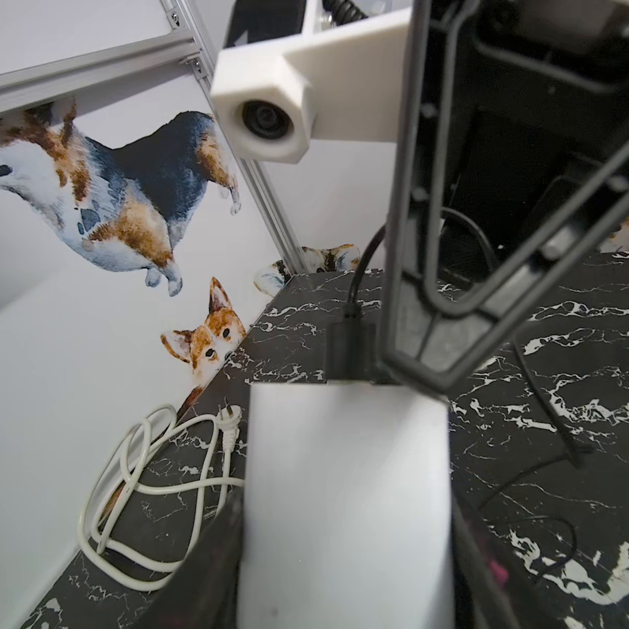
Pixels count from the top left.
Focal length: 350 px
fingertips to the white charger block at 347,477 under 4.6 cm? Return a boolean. true
